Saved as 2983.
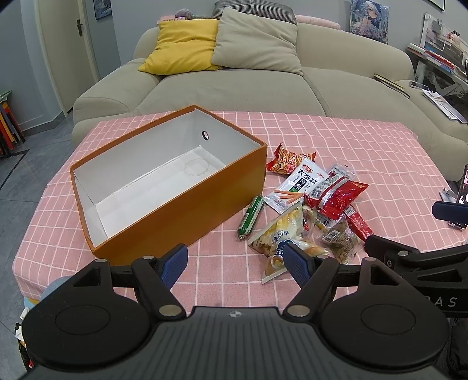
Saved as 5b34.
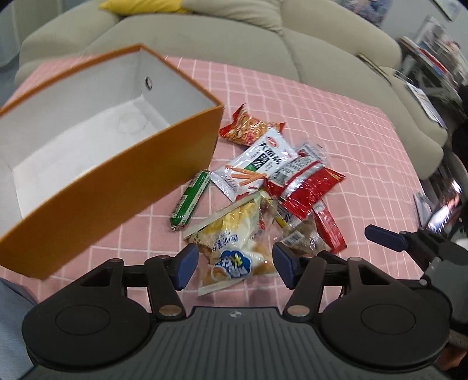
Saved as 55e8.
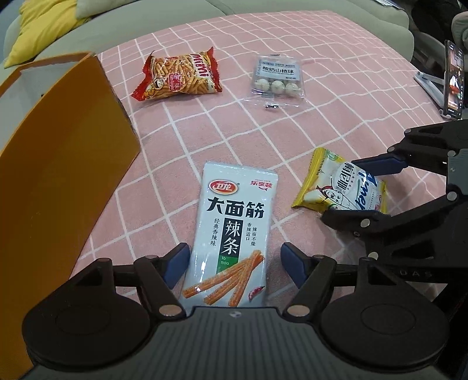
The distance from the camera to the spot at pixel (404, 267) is 3.3 in.
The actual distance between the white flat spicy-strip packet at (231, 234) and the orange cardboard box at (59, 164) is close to 5.3 in.
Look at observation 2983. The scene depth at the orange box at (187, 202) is 11.1 in.
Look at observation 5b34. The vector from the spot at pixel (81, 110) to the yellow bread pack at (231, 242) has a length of 12.7 in.
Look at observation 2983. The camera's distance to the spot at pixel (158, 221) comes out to 10.4 in.
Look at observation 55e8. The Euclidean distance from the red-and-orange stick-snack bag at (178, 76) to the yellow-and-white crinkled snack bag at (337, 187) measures 7.9 in.
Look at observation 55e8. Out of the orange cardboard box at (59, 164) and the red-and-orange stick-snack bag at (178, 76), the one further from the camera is the red-and-orange stick-snack bag.
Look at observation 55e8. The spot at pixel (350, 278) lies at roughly 3.4 in from the camera.
